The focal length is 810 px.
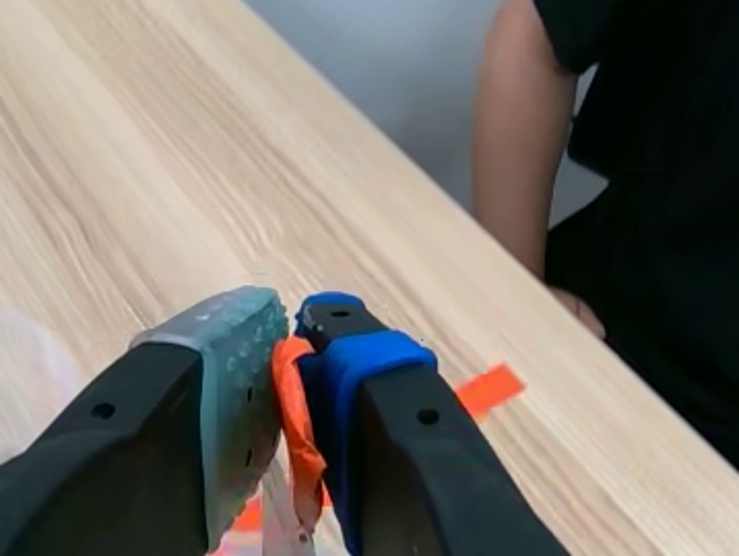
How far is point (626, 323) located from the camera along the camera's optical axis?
653 mm

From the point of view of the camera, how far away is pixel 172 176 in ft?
1.657

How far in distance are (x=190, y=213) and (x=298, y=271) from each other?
0.251 ft

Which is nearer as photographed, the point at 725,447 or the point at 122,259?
the point at 122,259

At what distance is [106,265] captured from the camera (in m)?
0.447

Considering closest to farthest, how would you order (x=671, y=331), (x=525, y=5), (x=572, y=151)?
(x=671, y=331), (x=525, y=5), (x=572, y=151)

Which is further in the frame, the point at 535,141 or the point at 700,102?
the point at 535,141

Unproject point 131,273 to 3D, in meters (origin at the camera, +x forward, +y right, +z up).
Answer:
(0.447, -0.132, 0.002)

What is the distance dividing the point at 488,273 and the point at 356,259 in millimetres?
82

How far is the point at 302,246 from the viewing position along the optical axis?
1.584ft

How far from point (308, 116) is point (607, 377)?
0.889 ft

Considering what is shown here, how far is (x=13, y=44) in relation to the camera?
1.859 ft

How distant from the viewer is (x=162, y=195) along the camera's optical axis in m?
0.493

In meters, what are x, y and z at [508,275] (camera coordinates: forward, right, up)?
(0.498, 0.085, 0.001)

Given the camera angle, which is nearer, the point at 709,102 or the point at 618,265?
the point at 709,102

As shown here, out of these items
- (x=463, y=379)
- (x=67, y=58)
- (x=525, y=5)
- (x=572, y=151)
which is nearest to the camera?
(x=463, y=379)

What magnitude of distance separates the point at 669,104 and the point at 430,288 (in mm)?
268

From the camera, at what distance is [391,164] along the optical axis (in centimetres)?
55.1

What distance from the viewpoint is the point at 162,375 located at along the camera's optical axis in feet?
0.313

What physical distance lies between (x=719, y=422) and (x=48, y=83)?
0.539 m

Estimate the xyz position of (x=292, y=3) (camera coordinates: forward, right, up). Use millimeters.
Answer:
(849, -81, 286)

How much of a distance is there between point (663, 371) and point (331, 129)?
1.042 feet

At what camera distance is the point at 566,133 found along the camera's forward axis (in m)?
0.709
